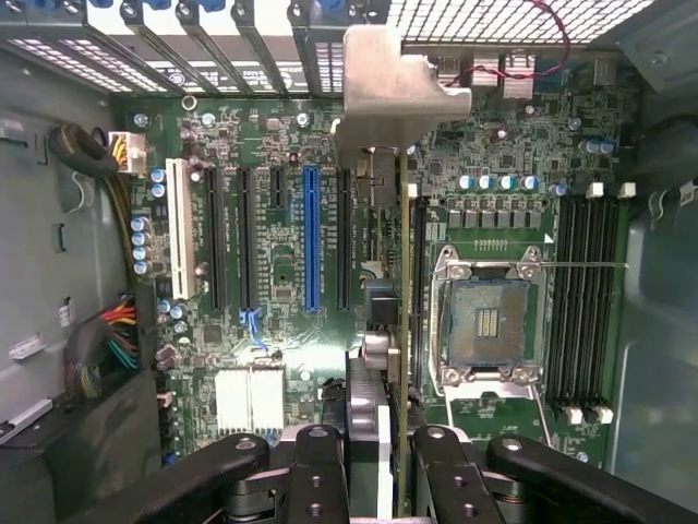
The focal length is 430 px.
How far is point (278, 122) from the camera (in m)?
0.264
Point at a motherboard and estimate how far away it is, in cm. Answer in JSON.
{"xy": [273, 360], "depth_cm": 28.5}
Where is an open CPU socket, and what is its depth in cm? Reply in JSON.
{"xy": [488, 316], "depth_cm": 28.4}
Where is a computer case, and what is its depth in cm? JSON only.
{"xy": [65, 218], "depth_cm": 22.1}
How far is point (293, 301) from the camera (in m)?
0.281
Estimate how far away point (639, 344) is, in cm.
27.1
